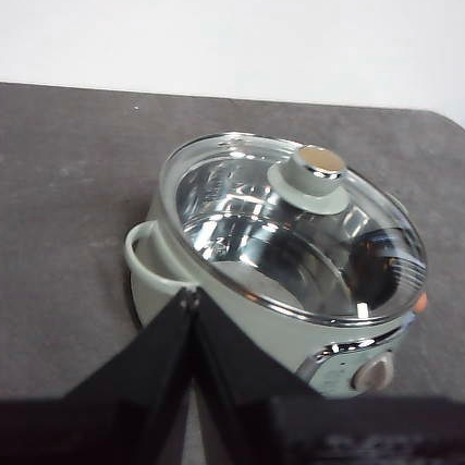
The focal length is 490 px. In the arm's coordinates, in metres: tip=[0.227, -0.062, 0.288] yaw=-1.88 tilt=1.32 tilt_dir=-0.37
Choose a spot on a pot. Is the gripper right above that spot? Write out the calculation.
Pot: pixel (161, 269)
Spot straight below the gripper: below the picture
Offset right in the picture ≈ 0.016 m
Offset up in the picture ≈ 0.187 m
Picture right, in the arm's axes = (cos(yaw), sin(yaw)) = (cos(-1.88), sin(-1.88)) = (-0.304, -0.953)
Picture up, in the arm's axes = (-sin(yaw), cos(yaw)) = (0.953, -0.304)
Move = offset right · picture right + offset up · picture up = 0.016 · (-0.304, -0.953) + 0.187 · (0.953, -0.304) = (0.173, -0.072) m
Target = tip + move = (0.227, -0.062) + (0.173, -0.072) = (0.400, -0.134) m
Length of the move = √(0.173² + (-0.072)²) = 0.187 m
Lined up (within 0.02 m)? 0.187 ≥ 0.02, so no
